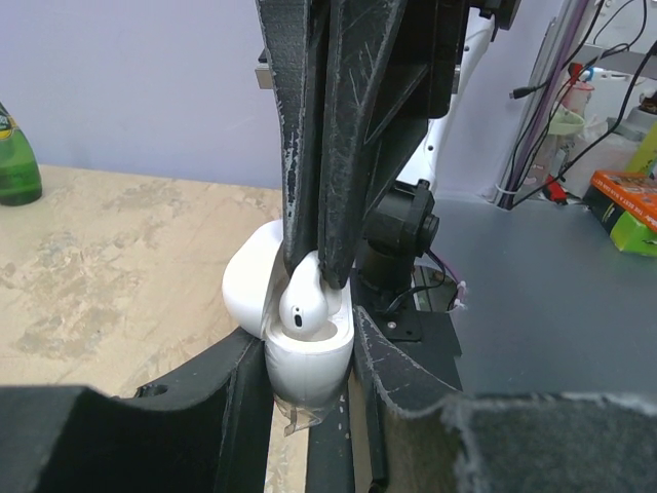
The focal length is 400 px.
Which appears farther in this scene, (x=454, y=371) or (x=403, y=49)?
(x=454, y=371)

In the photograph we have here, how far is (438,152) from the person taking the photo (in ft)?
1.366

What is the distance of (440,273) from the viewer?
55.0 centimetres

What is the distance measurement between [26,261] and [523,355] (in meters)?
0.603

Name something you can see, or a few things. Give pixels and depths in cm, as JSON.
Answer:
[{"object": "white charging case", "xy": [306, 362], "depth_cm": 9.9}]

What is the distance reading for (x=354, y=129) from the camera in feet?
0.327

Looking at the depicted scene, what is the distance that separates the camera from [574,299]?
0.541 metres

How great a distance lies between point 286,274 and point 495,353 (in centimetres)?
39.6

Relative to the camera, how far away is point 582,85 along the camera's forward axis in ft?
2.546

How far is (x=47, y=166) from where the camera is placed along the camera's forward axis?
68.4 centimetres

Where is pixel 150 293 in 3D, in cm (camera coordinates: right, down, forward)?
(-21.7, 5.1, 46.8)

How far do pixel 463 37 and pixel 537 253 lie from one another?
0.569m

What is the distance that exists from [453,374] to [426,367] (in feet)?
0.092

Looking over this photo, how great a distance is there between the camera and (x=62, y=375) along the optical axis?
37.0 centimetres

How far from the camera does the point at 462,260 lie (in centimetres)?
58.7

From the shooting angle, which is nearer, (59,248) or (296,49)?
(296,49)

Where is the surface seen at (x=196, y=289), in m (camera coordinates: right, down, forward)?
(-0.168, 0.048, 0.484)
